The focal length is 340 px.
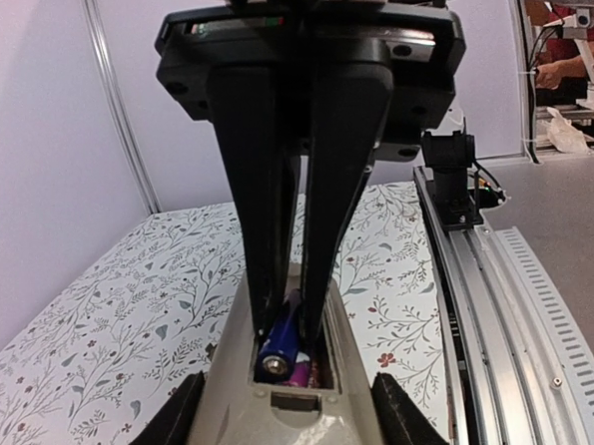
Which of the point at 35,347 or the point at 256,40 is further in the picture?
the point at 35,347

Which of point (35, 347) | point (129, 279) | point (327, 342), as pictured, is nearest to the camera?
point (327, 342)

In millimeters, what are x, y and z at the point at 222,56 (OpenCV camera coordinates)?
(-22, -48, 89)

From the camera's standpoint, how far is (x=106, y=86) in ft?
2.593

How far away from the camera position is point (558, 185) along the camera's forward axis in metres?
0.524

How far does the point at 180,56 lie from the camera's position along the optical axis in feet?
0.299

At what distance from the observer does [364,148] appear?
0.085 m

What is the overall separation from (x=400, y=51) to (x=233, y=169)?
0.202 feet

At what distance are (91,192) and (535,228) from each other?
929 millimetres

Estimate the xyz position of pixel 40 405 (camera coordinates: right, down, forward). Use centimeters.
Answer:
(-33.5, 24.3, 31.4)

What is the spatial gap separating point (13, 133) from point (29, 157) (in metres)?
0.065

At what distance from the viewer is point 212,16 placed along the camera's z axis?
9.3cm

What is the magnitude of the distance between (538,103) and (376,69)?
0.782m

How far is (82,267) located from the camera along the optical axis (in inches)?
26.98

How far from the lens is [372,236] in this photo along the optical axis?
537mm

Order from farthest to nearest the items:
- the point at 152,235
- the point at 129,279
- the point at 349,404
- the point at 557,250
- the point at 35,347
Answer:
the point at 152,235, the point at 129,279, the point at 35,347, the point at 557,250, the point at 349,404

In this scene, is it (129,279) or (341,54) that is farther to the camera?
(129,279)

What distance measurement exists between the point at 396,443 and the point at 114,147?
0.957m

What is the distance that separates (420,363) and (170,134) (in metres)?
0.810

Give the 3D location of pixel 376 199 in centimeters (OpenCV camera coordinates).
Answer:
(15.8, -4.6, 65.9)

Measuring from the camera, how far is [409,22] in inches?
3.37

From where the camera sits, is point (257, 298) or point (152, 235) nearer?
point (257, 298)

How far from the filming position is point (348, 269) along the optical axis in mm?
472
